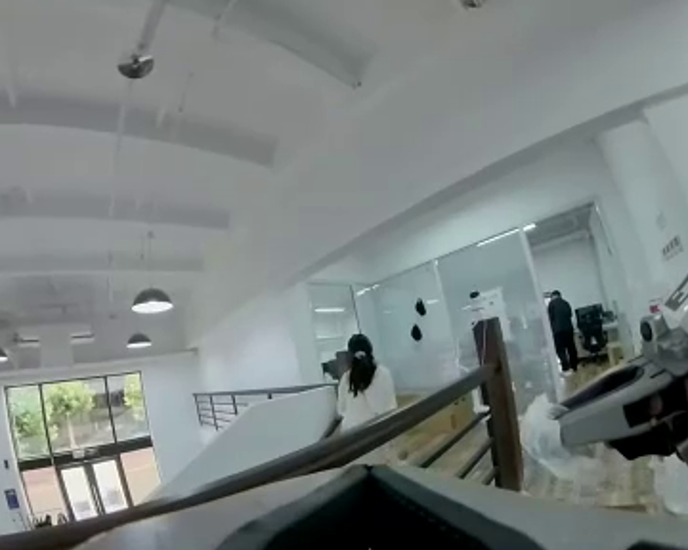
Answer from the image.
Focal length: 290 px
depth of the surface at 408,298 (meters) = 4.477
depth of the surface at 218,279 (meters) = 4.912
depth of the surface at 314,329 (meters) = 3.860
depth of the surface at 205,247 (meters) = 5.175
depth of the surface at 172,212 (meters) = 4.119
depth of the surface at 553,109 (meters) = 1.388
